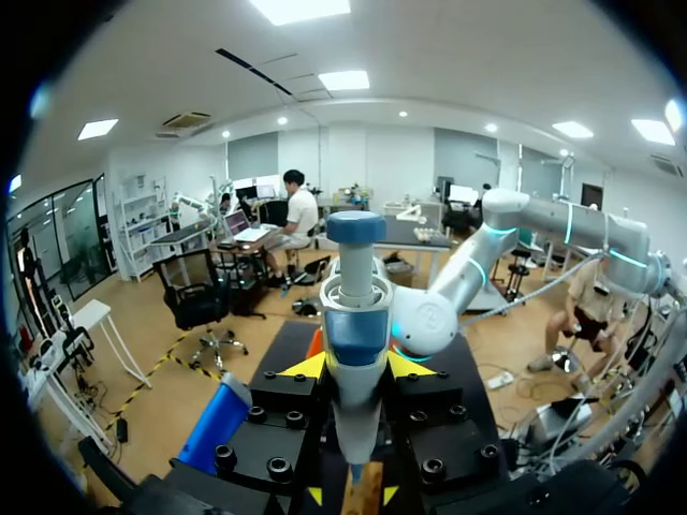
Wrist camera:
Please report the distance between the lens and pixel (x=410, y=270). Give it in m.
Maybe 2.38 metres.
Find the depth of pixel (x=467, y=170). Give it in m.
It's roughly 4.62 metres from the lens.
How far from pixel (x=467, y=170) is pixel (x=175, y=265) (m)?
approx 5.70 metres
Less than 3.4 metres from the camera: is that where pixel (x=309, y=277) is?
Yes.
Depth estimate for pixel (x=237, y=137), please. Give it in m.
Pixel (x=237, y=137) sits about 4.60 metres away.
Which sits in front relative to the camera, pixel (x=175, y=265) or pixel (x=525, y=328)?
Pixel (x=175, y=265) is closer to the camera.
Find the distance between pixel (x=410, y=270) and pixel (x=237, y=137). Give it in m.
Best guess: 5.42 metres.
